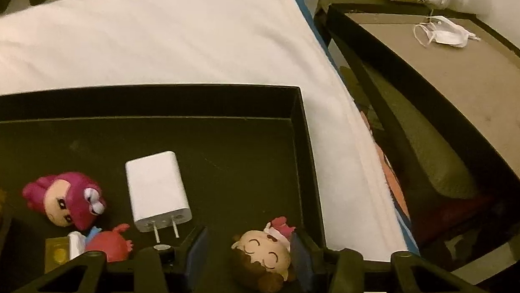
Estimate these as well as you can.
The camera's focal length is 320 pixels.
Were this image turned on its side clockwise, would the white charger be shown above or below the brown-haired figurine?
Above.

To set a sponge in the opposite half of the image from the pink doll, should the robot put it in the left or right half?
Right.

Between the brown-haired figurine and the white charger, which has the larger pixel column number, counting from the image's left edge: the brown-haired figurine or the white charger?
The brown-haired figurine.

After applying np.flipud to the image, which would appear higher, the pink doll or the brown-haired figurine?
The brown-haired figurine.

